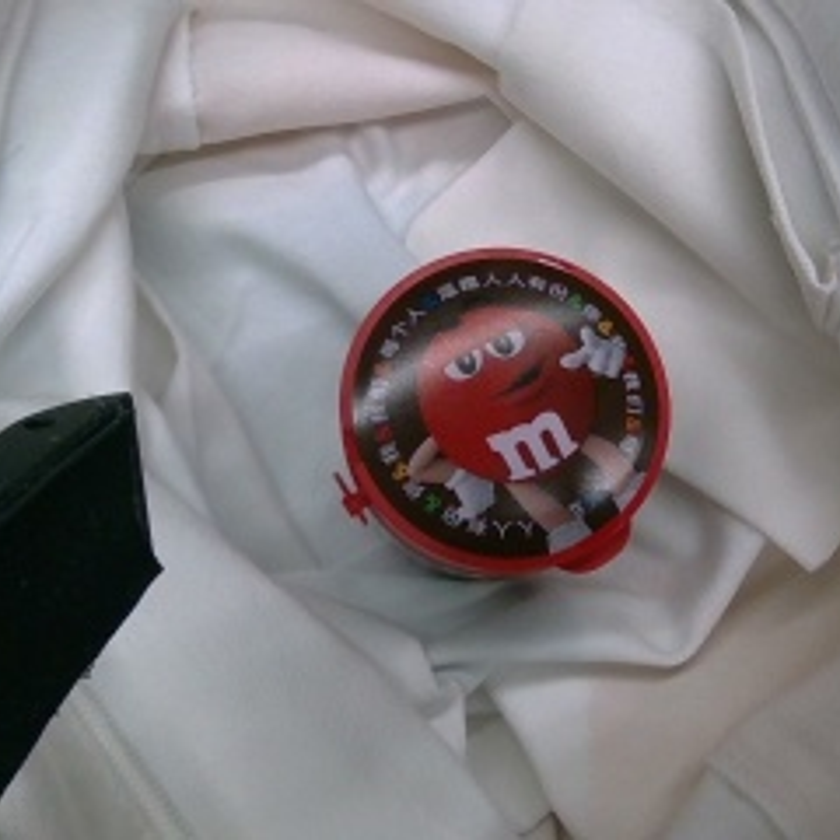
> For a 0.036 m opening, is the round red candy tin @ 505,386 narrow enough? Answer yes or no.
No.
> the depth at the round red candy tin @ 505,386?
Estimated at 14.5 cm.
